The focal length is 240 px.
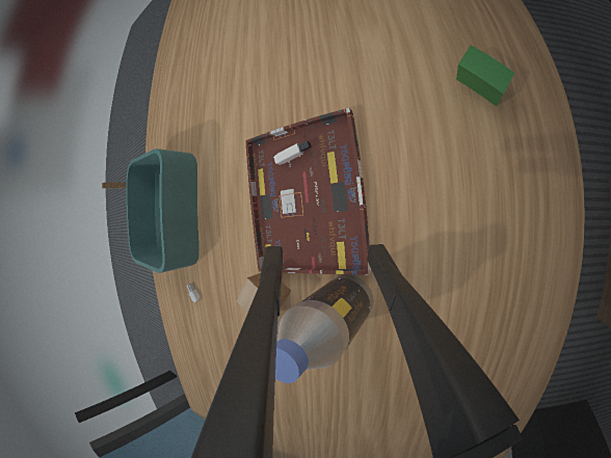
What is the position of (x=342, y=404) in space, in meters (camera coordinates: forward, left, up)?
(0.279, -0.055, -0.250)

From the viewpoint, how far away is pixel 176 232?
343mm

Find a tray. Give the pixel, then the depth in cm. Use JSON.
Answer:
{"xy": [311, 196], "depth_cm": 27.1}

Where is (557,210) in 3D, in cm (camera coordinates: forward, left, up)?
(14.4, -24.8, 1.9)

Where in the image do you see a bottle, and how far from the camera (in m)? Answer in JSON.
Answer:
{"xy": [321, 326], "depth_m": 0.164}

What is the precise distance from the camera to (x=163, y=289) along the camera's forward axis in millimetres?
476

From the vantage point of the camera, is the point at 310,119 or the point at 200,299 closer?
the point at 310,119

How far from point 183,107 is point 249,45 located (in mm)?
183

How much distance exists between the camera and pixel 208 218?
1.201 feet

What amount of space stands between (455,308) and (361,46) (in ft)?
1.015

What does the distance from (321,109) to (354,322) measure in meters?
0.229

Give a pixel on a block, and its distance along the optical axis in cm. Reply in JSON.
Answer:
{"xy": [483, 75], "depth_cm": 14.3}

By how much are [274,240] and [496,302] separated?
0.267m

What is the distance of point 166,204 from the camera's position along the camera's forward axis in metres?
0.325

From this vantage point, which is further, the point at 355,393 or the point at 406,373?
the point at 355,393

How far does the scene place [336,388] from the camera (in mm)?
281

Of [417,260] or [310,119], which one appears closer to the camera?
[417,260]

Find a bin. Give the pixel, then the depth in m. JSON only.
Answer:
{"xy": [171, 210], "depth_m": 0.334}

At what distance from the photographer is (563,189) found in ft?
0.451

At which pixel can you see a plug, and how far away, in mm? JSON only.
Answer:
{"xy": [292, 153], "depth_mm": 263}

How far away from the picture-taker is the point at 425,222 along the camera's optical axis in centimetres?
21.7

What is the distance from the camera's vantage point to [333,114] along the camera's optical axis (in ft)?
0.783
